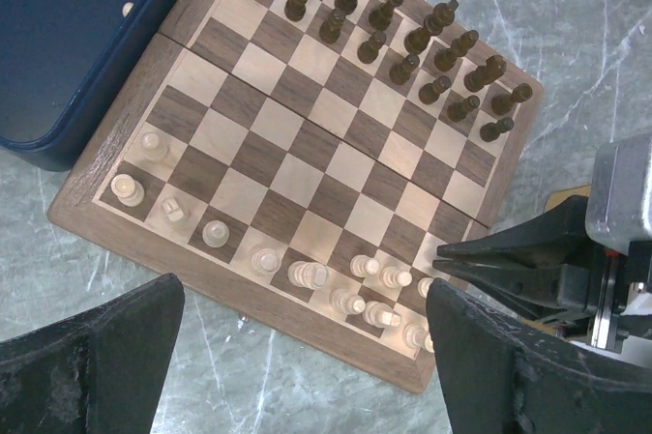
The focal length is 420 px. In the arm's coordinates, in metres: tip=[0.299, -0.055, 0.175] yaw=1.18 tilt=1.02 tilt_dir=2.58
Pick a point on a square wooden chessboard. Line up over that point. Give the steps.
Square wooden chessboard: pixel (311, 157)
Where the gripper would land: (255, 282)
Error right in the picture ≈ 0.037 m
Error up in the picture ≈ 0.090 m
Picture right, in the arm's axes = (cos(yaw), sin(yaw)) = (cos(1.18), sin(1.18)) = (0.381, 0.925)
Picture up, in the arm's axes = (-sin(yaw), cos(yaw)) = (-0.925, 0.381)
Move = error right × picture right + error up × picture up = 0.037 × (0.381, 0.925) + 0.090 × (-0.925, 0.381) = (-0.069, 0.069) m
New position = tip + move = (0.299, -0.055) + (-0.069, 0.069) = (0.230, 0.014) m
Distance to move = √((-0.069)² + 0.069²) = 0.098 m
Lined up before moving (within 0.02 m)? 0.098 ≥ 0.02, so no
